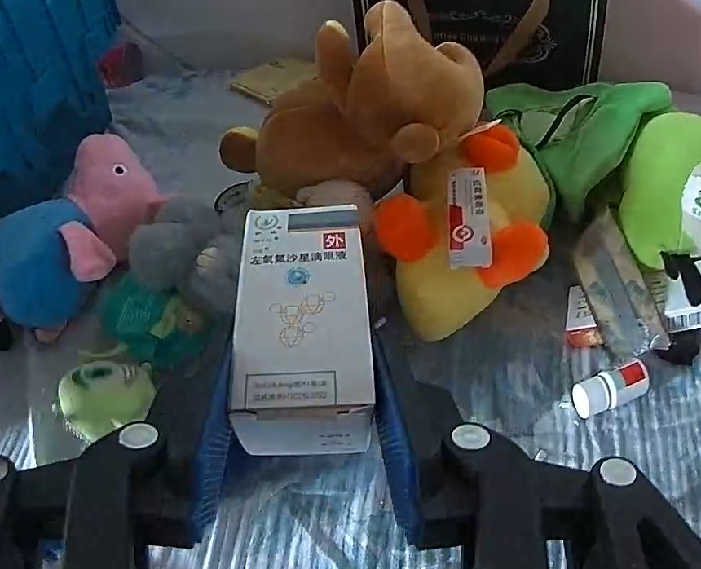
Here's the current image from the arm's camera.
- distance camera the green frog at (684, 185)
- 10.6 in
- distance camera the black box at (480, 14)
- 18.0 in
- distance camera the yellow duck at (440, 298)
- 13.0 in
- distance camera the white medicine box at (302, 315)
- 4.5 in
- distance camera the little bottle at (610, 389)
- 11.7 in
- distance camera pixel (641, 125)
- 12.4 in
